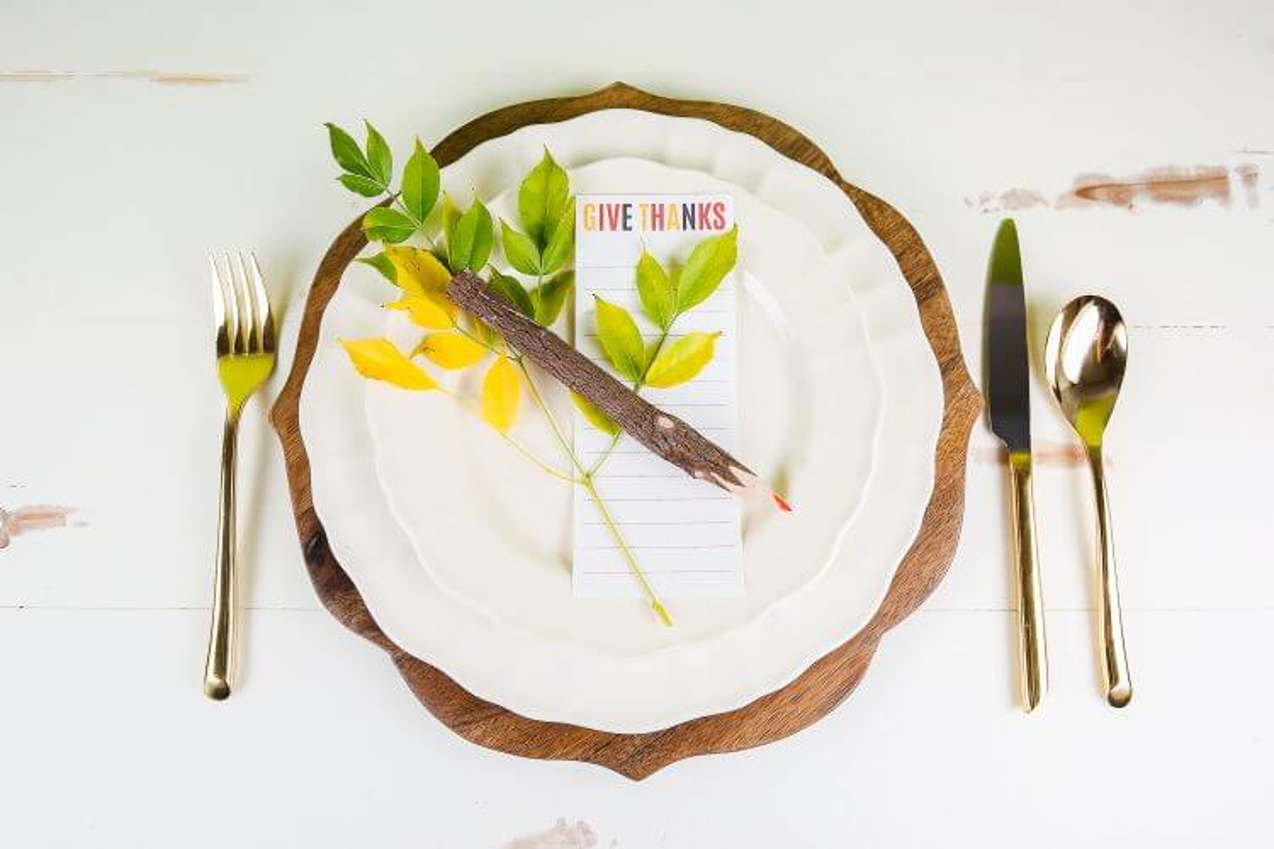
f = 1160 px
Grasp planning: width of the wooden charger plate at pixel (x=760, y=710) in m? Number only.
0.308
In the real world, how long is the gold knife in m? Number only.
0.231
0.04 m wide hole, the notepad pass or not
No.
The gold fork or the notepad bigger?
gold fork
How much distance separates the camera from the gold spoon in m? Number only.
0.553
